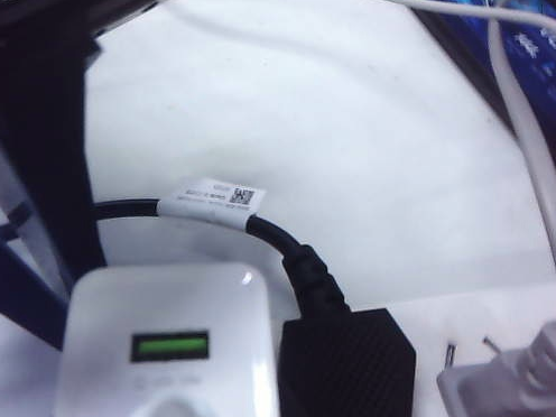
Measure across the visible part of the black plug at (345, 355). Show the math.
Real span: about 3.5 cm
Endpoints: (280, 352), (414, 359)
Span in pixels = sqrt((414 - 280)^2 + (359 - 352)^2) = 134 px
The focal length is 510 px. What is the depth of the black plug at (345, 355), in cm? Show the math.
Depth = focal length * real span / span in pixels = 510 * 3.5 / 134 = 13.3 cm
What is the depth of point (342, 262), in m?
0.195
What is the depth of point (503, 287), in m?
0.189
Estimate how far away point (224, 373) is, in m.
0.091
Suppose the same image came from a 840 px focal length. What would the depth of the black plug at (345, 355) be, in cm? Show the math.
Depth = focal length * real span / span in pixels = 840 * 3.5 / 134 = 21.9 cm
